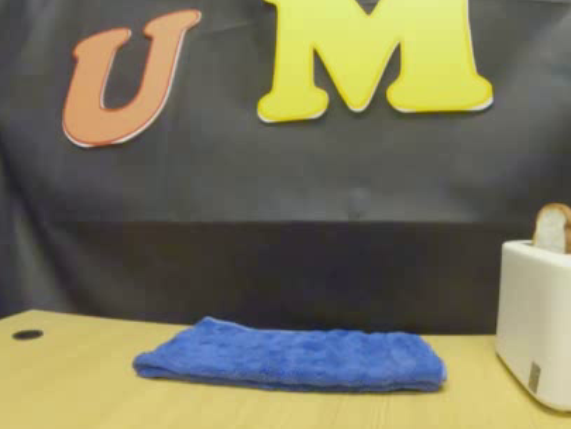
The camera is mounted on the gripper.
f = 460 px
From where this photo was taken, how far away is the folded blue cloth at (291, 356) (cm)? Answer: 49.0 cm
From where this photo was taken, how far away is the point at (55, 426) (cm)? Answer: 33.8 cm
From where this photo was taken, how far away is the point at (217, 99) (cm)? Answer: 71.2 cm
